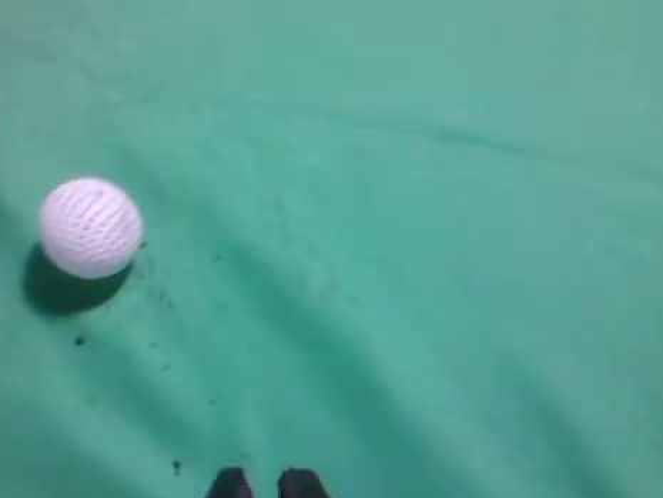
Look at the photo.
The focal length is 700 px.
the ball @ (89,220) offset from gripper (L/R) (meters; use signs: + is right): -0.06
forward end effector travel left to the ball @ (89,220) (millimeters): 161
